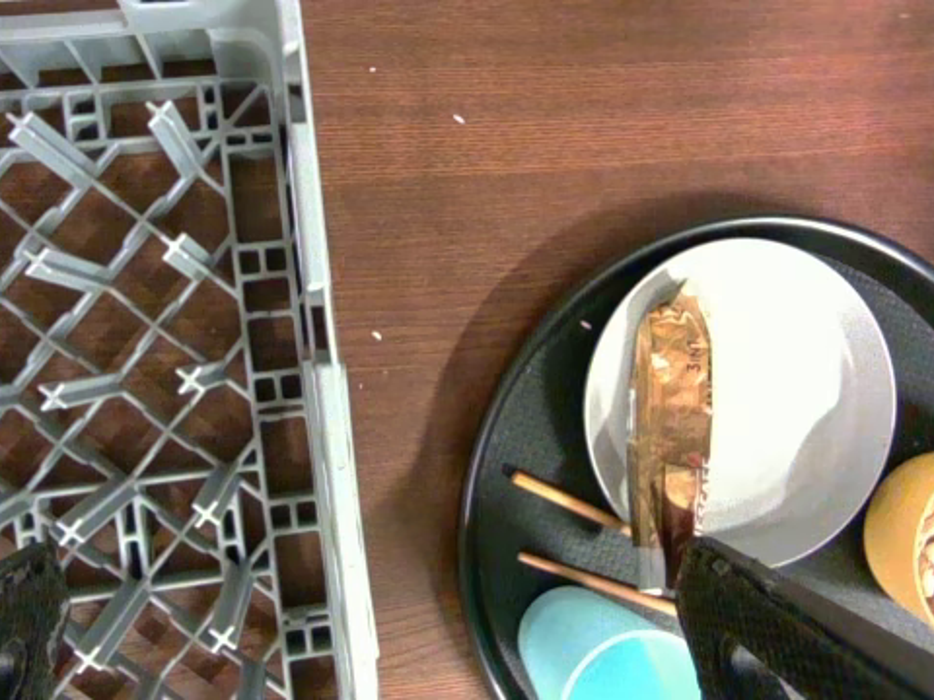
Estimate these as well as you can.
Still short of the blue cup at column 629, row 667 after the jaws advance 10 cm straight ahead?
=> Yes
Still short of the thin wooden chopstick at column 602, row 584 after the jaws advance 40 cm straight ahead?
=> No
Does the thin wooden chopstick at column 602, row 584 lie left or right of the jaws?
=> Right
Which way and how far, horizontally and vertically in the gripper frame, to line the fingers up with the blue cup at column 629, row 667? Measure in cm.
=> 12.4 cm right / 20.3 cm down
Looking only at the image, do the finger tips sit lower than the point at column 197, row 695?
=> No
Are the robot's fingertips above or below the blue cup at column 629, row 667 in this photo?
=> Above
